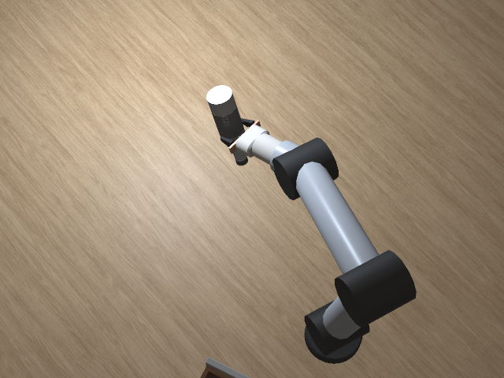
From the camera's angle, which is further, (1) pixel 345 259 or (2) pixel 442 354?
(2) pixel 442 354

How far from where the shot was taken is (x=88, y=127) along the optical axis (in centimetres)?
226.5

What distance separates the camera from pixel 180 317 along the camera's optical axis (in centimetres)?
204.1

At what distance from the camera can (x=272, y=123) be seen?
2278 mm

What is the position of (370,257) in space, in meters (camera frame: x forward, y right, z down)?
(1.581, 0.219, 0.127)

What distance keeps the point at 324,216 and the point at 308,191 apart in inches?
3.77

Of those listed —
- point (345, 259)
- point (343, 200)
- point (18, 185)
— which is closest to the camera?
point (345, 259)

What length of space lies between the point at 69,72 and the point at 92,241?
509 millimetres

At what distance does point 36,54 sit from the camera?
2364 millimetres

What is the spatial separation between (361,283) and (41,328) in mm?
870

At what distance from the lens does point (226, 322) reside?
80.20 inches

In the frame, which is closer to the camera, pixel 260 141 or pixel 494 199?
pixel 260 141

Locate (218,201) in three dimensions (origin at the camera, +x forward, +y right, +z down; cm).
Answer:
(217.6, -8.5, 3.1)

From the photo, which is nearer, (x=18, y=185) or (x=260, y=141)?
(x=260, y=141)

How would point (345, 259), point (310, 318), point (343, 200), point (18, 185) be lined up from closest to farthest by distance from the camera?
1. point (345, 259)
2. point (343, 200)
3. point (310, 318)
4. point (18, 185)

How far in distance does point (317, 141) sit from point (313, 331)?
429 millimetres

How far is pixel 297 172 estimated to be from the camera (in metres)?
1.839

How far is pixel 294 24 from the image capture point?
2.420m

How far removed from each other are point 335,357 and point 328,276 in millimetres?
213

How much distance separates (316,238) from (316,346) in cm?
28.7

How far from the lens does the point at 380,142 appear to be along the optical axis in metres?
2.257

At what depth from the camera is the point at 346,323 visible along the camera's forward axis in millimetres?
1725

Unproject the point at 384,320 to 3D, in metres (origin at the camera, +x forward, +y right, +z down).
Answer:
(2.045, 0.317, 0.313)
